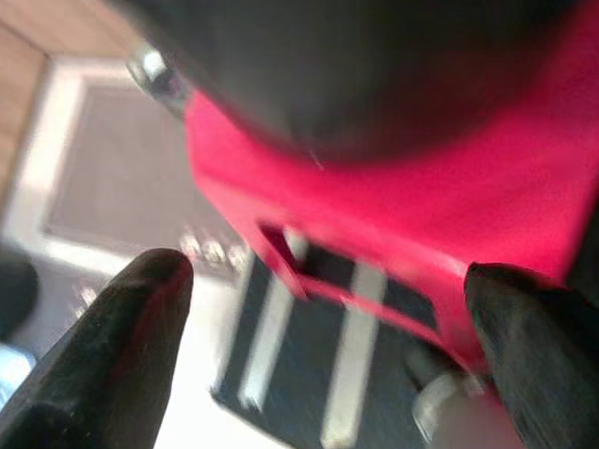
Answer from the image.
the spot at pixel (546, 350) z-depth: 6.9 centimeters
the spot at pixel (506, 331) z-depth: 8.2 centimeters
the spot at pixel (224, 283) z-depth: 77.8 centimeters
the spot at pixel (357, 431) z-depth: 58.4 centimeters
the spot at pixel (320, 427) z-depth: 60.4 centimeters
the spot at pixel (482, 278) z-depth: 9.1 centimeters
